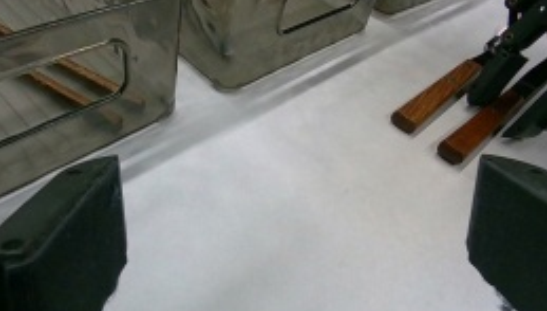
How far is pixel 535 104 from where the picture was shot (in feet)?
0.913

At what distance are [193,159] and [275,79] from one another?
8.8 cm

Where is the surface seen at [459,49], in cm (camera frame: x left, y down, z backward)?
(-14.8, -8.4, -36.7)

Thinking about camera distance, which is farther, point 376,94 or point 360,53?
point 360,53

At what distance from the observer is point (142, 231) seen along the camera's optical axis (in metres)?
0.200

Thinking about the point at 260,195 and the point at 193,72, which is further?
the point at 193,72

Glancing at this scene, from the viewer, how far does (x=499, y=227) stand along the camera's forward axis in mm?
90

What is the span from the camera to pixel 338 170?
0.818ft

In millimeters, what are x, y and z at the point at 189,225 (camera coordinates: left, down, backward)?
(38, 32, -207)

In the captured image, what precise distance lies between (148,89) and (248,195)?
0.071m

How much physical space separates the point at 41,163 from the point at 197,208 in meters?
0.072

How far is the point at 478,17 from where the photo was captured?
0.414 m

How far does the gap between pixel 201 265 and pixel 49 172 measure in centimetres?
8.3

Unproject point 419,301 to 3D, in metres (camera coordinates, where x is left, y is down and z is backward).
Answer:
(-0.064, 0.064, -0.204)

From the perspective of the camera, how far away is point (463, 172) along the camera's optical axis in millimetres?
268

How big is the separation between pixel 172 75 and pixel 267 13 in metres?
0.063

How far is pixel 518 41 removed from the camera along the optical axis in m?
0.285

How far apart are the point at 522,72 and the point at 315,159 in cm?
21.3

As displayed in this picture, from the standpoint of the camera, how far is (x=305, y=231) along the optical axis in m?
0.217

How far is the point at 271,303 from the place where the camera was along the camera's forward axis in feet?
0.621

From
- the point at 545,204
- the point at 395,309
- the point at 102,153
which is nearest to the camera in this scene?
the point at 545,204

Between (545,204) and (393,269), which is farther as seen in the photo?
(393,269)

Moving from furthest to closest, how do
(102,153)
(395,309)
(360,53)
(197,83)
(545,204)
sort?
(360,53)
(197,83)
(102,153)
(395,309)
(545,204)
